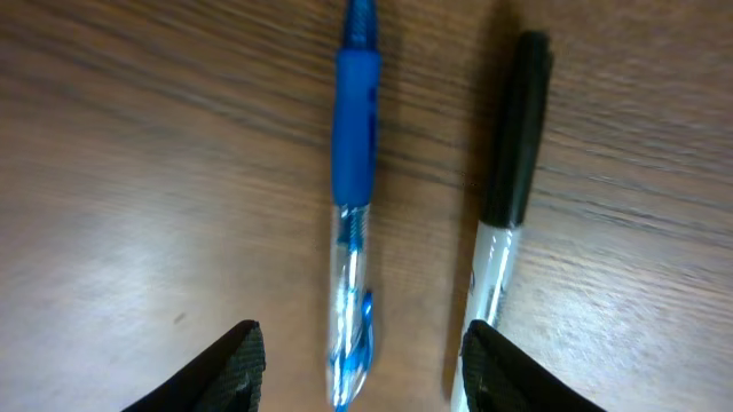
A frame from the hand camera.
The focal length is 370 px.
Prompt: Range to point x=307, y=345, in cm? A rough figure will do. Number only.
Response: 13

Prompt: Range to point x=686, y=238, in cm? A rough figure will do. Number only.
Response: 12

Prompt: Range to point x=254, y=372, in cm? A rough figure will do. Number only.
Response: 9

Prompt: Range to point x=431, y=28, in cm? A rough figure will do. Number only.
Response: 9

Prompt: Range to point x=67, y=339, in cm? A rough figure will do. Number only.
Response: 13

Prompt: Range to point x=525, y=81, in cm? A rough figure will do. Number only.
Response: 9

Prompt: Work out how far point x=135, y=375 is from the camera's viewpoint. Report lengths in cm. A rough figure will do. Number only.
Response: 14

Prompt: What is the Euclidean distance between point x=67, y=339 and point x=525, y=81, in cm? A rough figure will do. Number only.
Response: 17

